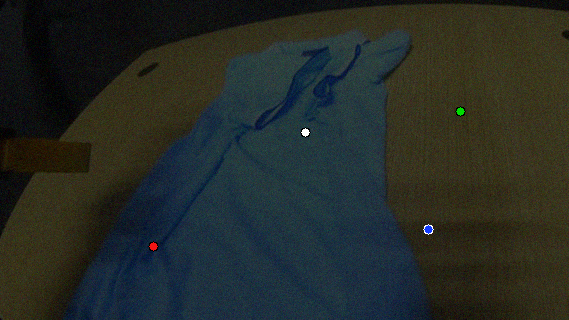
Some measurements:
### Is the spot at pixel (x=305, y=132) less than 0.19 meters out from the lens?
No

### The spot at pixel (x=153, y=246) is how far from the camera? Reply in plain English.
The distance from the camera to the spot at pixel (x=153, y=246) is 0.30 meters.

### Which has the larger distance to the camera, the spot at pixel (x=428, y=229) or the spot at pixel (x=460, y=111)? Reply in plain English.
Comparing how far the spot at pixel (x=428, y=229) and the spot at pixel (x=460, y=111) are from the camera, the farther is the spot at pixel (x=460, y=111).

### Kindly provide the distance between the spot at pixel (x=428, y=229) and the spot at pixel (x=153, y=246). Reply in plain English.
Measured point to point, the spot at pixel (x=428, y=229) and the spot at pixel (x=153, y=246) are 0.24 meters apart.

